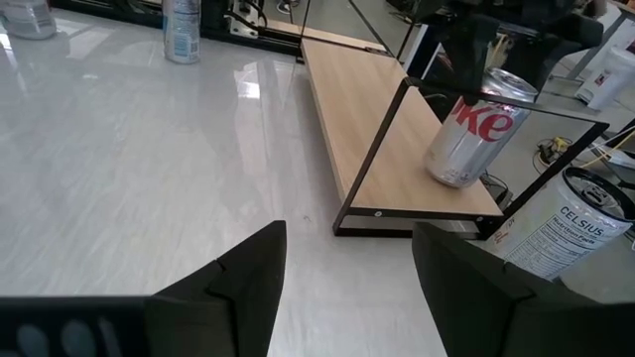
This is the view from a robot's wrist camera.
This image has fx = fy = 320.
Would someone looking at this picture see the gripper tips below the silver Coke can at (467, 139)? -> yes
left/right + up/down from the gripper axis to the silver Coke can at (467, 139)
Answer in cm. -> right 14.0 centimeters / down 2.1 centimeters
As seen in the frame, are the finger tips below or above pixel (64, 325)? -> above
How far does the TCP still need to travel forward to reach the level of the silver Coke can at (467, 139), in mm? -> 229 millimeters
